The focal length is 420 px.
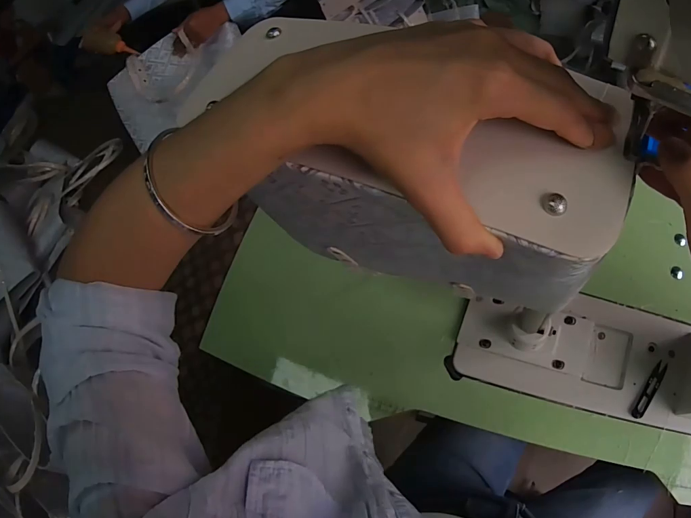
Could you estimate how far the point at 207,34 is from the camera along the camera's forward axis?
860 mm

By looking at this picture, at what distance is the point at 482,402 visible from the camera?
0.58m

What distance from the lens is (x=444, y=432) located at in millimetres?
602

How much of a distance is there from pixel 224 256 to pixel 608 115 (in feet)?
2.46

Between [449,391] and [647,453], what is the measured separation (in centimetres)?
33.4

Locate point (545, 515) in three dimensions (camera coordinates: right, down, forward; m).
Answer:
(0.289, 0.408, 0.511)

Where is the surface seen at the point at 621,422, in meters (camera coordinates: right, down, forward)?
(0.400, 0.249, 0.490)

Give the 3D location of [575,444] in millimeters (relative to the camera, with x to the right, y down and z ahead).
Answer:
(328, 281, 507)

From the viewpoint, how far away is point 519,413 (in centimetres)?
55.6

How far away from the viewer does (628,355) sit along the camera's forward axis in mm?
520

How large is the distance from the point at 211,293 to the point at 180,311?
74mm

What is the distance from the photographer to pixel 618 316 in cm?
54.7

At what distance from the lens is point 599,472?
0.55m

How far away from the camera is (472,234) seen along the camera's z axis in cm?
18.9

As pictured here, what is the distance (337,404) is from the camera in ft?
1.56
